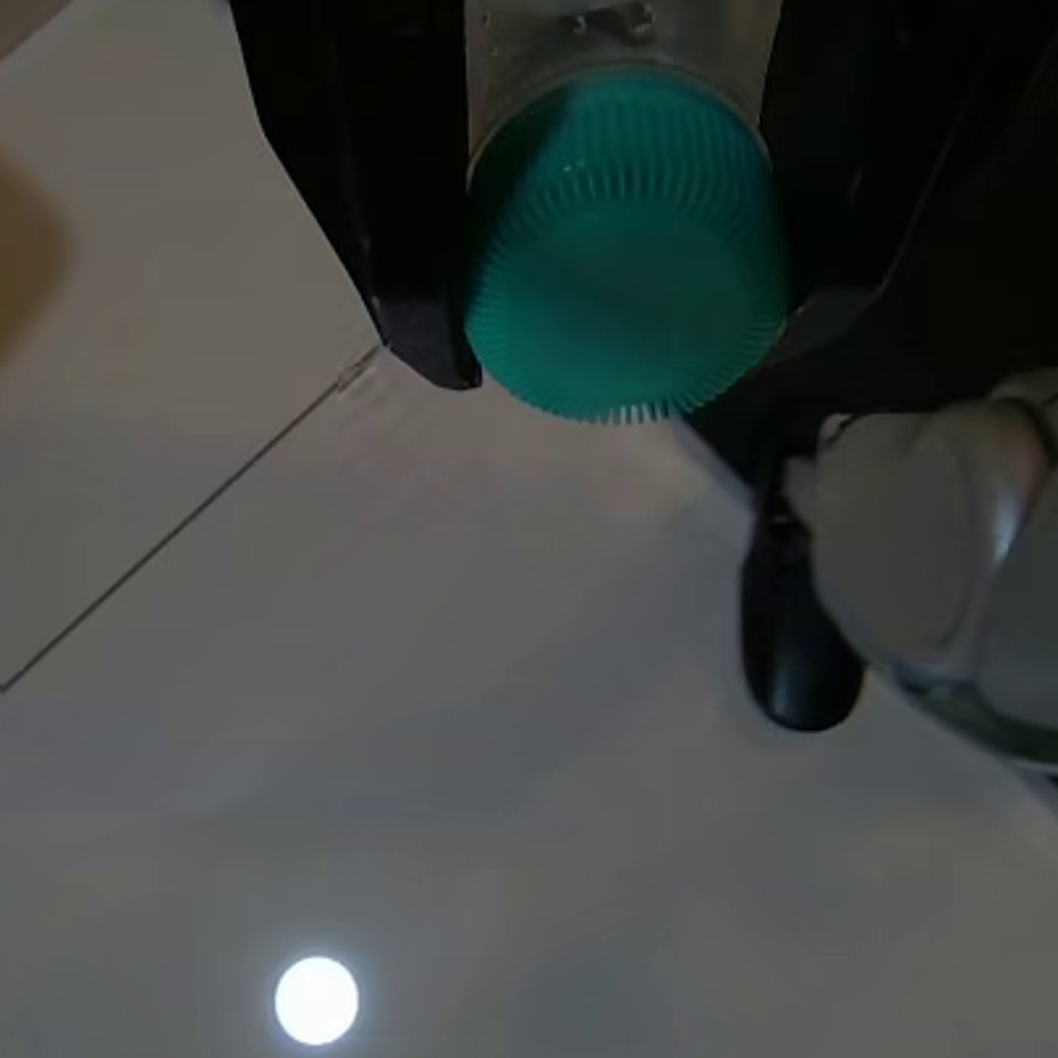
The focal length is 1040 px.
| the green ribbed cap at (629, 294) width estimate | 24mm |
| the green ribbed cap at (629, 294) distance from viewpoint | 81mm |
